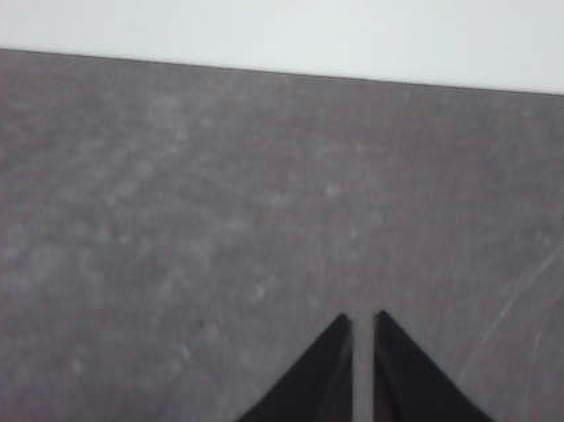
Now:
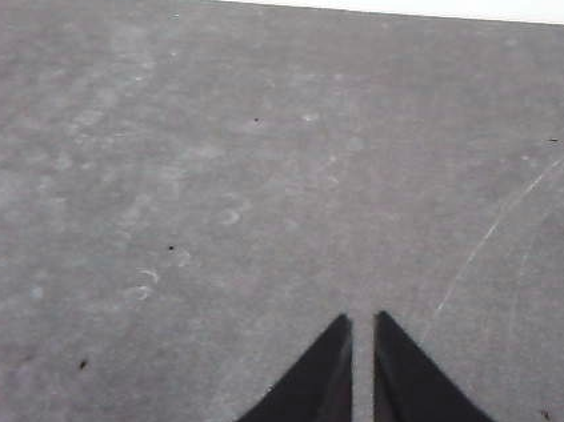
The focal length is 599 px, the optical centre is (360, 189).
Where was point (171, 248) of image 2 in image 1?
[201, 324]
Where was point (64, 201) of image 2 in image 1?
[103, 275]
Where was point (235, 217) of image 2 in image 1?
[261, 293]
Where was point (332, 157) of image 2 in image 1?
[353, 232]
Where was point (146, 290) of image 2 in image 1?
[177, 366]
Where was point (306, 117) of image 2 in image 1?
[329, 190]
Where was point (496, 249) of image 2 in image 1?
[509, 331]
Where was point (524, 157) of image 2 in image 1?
[538, 235]
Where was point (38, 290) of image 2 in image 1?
[77, 365]
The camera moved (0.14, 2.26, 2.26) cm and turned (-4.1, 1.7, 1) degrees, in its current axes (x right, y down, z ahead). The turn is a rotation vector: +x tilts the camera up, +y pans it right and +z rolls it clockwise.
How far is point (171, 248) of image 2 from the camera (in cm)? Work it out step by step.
Match in image 1: (201, 324)
Lens distortion: small
Corrected for the turn = (201, 324) rotated by (4.1, -1.7, -1) degrees = (186, 283)
Disparity in y = 283 - 248 = 35 px
Pixels from centre = 283 - 189 = 94 px
Depth = (focal length * move down - pixels from centre * move ahead) / disparity = (599 * 2.26 - 94 * 2.26) / 35 = (1353.74 - 212.44) / 35 = 1141.3 / 35 = 32.6 cm
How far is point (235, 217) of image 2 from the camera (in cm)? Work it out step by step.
Match in image 1: (261, 293)
Lens distortion: small
Corrected for the turn = (261, 293) rotated by (4.1, -1.7, -1) degrees = (245, 252)
Disparity in y = 252 - 217 = 35 px
Pixels from centre = 252 - 189 = 63 px
Depth = (focal length * move down - pixels from centre * move ahead) / disparity = (599 * 2.26 - 63 * 2.26) / 35 = (1353.74 - 142.38) / 35 = 1211.36 / 35 = 34.6 cm
